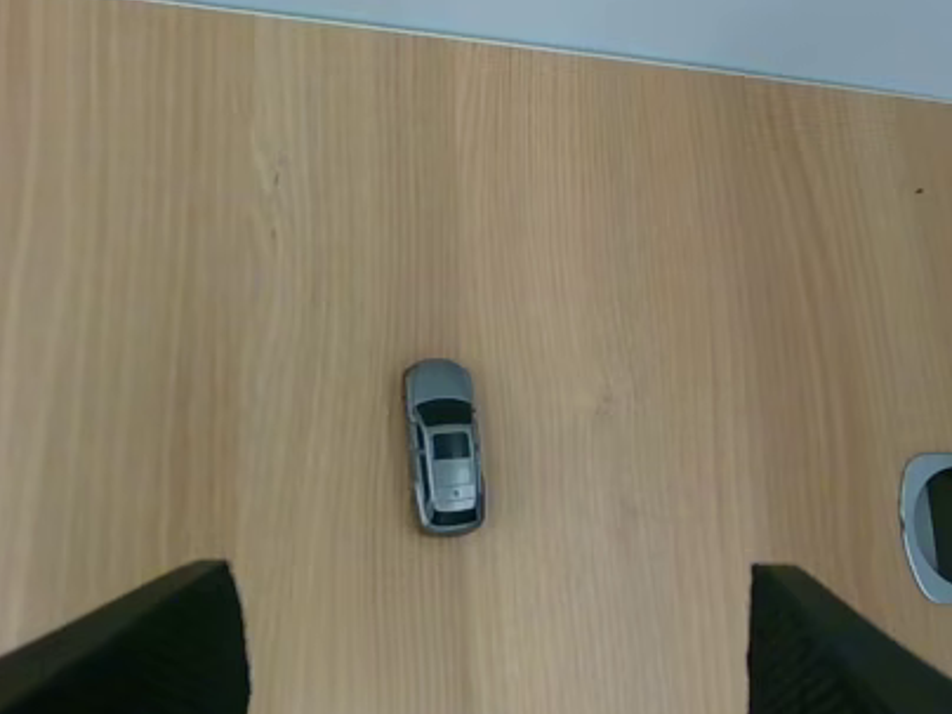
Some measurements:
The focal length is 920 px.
Measured along its longest side, the car at pixel (x=439, y=387) is about 6.7 cm.
The distance between the lens and the car at pixel (x=439, y=387) is 34.9 cm.
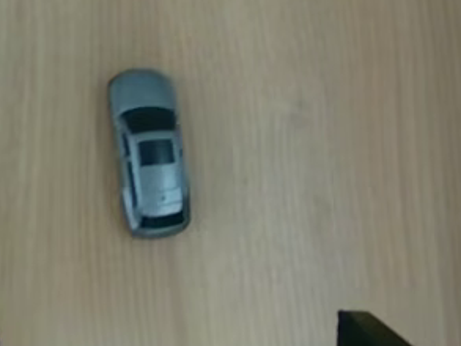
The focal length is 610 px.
The distance between the lens and the car at pixel (x=143, y=98) is 23.9 cm.
